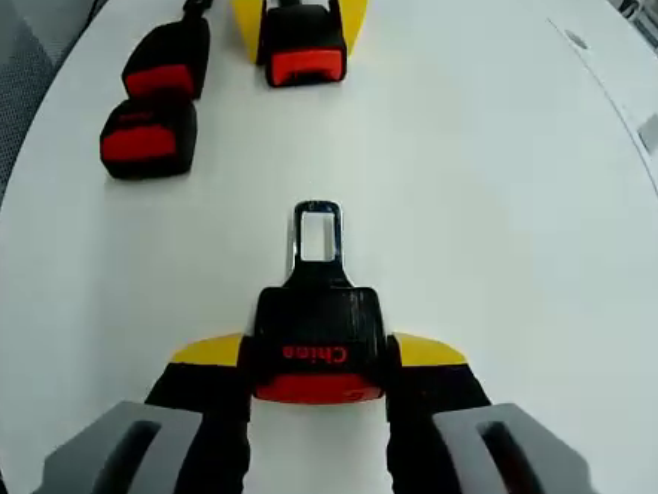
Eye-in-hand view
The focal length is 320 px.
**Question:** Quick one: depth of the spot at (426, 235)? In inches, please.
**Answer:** Roughly 6.3 in from the viewpoint.

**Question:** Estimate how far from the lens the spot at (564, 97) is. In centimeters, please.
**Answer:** Depth: 23.1 cm.

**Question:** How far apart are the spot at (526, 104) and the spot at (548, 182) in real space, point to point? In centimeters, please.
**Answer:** Looks like 8.0 cm.

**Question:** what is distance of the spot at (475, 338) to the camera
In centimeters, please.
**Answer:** About 14.4 cm.

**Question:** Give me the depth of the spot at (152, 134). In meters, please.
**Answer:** I'd say 0.131 m.

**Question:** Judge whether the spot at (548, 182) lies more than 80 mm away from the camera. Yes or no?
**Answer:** yes

